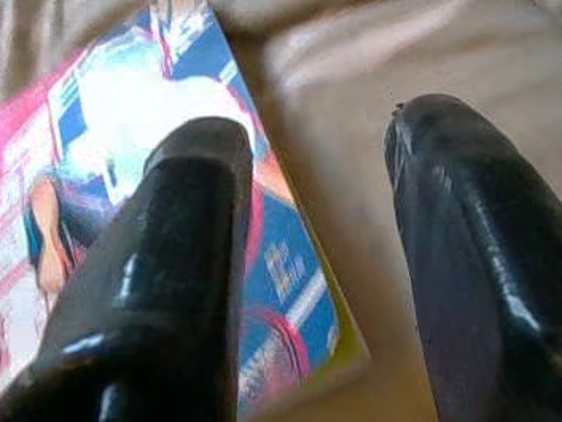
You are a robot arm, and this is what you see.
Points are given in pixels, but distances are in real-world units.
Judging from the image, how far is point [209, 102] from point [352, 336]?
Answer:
4.8 inches
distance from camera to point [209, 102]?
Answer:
10.9 inches
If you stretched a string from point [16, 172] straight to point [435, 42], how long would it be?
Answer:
8.0 inches
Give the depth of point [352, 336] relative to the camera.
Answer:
8.4 inches
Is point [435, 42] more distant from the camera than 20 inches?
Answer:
no
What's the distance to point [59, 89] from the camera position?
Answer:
12.7 inches
